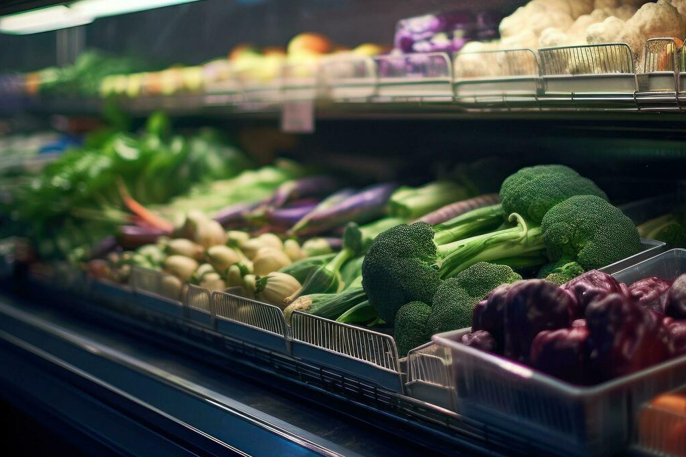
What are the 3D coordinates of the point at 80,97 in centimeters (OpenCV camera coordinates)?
(-122, -62, 365)

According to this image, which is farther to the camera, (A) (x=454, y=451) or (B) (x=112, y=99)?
(B) (x=112, y=99)

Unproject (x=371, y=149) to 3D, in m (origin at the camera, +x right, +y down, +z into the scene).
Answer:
(0.11, -0.30, 2.90)

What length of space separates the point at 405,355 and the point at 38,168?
277 cm

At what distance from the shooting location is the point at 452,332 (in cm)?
138

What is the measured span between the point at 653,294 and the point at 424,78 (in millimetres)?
888

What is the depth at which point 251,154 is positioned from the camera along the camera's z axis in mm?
3553

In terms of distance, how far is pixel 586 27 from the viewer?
65.4 inches

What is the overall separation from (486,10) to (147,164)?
5.97ft

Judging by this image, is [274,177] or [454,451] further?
[274,177]

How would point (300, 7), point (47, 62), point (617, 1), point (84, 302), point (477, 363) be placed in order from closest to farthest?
point (477, 363)
point (617, 1)
point (84, 302)
point (300, 7)
point (47, 62)

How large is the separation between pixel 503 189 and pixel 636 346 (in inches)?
31.0

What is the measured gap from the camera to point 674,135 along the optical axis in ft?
6.32

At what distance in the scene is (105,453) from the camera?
1.98 meters

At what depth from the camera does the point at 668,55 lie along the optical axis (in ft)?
4.68

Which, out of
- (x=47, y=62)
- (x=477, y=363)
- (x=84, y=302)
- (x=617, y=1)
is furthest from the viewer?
(x=47, y=62)

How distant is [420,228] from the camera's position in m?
1.73

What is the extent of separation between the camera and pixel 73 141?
423 centimetres

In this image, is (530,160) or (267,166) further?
(267,166)

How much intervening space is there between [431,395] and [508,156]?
1.14 m

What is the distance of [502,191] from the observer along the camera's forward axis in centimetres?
188

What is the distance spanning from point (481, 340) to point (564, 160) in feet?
3.39

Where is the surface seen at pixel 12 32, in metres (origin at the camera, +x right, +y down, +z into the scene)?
(-1.72, -1.02, 4.07)
